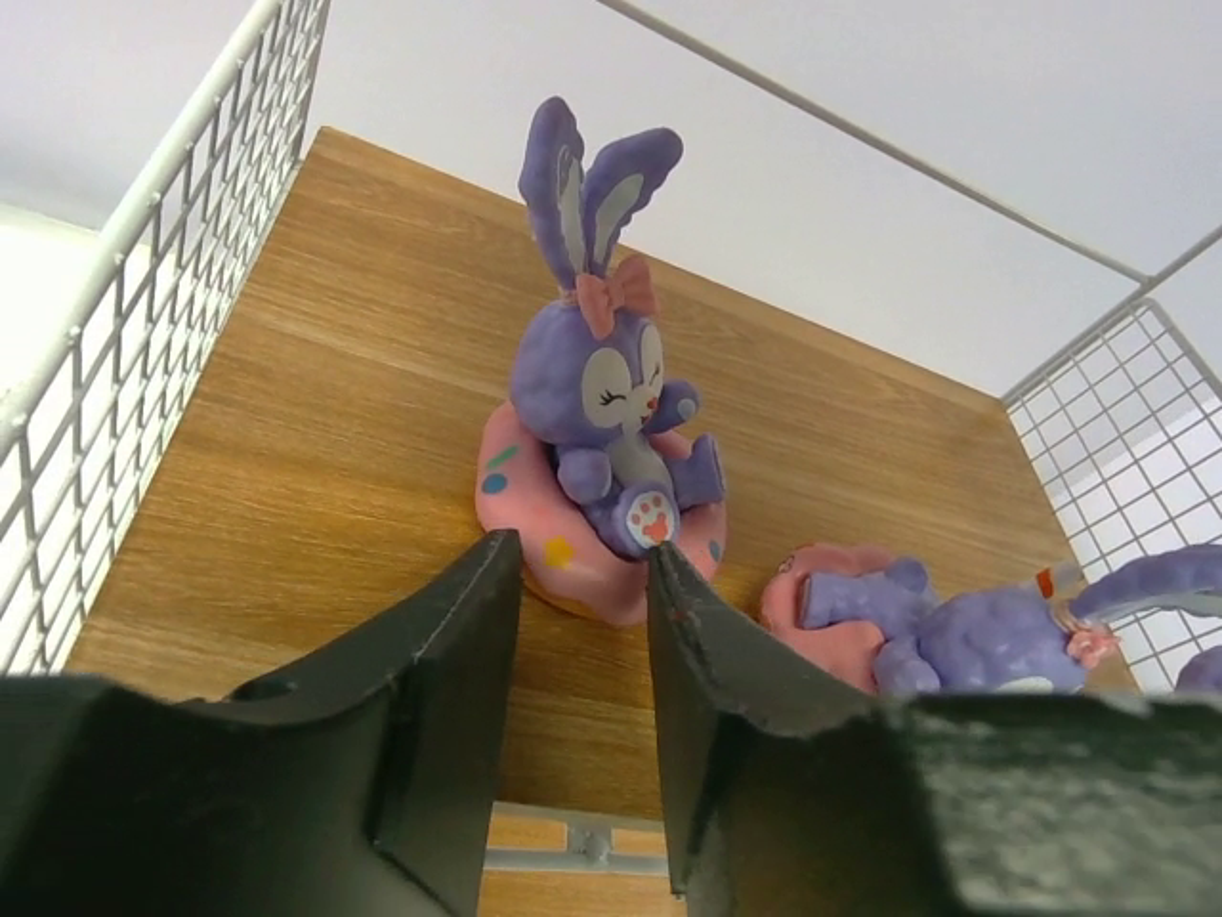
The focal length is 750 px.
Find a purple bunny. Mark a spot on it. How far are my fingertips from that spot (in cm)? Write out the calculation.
Where the fingertips would meet: pixel (581, 553), depth ≈ 14.9 cm
Purple bunny: pixel (592, 392), depth ≈ 14.5 cm
Forward = object depth − fingertip depth = 14.5 − 14.9 = -0.4 cm
Right of the fingertips ≈ 0.2 cm
Down from the fingertips ≈ -3.1 cm
Total distance = √(forward² + right² + down²) = √((-0.4)² + 0.2² + (-3.1)²) = 3.1 cm
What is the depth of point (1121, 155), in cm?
24.2
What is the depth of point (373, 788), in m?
0.058
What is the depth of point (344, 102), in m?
0.223
